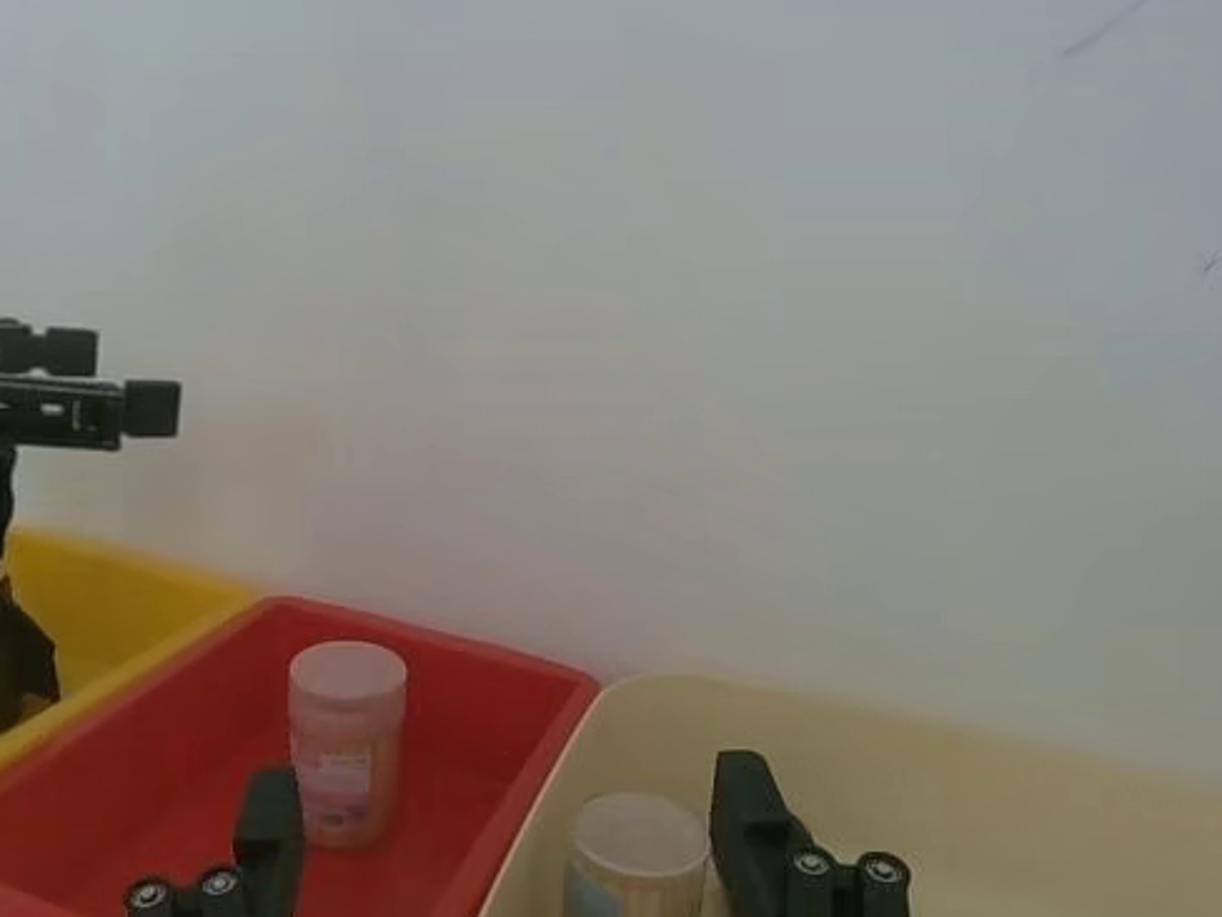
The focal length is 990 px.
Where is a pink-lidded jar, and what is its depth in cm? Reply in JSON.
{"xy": [349, 685], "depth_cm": 41.6}
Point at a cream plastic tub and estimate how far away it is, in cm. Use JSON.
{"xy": [1090, 895], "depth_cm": 43.2}
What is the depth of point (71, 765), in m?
0.38
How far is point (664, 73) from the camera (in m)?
0.40
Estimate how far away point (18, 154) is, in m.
0.52
